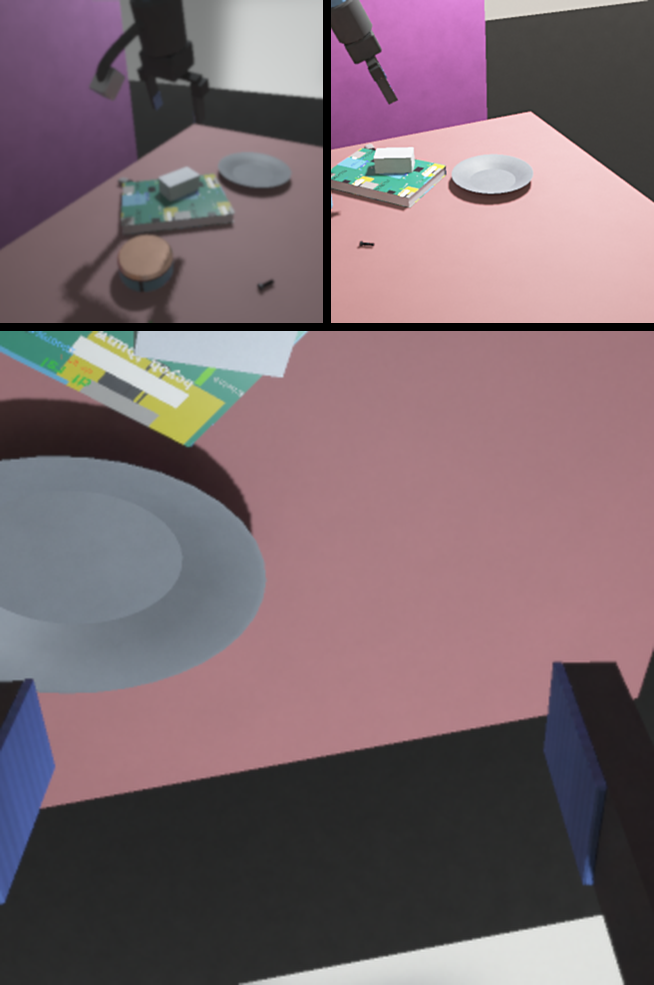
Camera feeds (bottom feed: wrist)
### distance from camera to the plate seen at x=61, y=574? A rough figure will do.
41 cm

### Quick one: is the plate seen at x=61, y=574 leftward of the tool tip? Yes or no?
yes

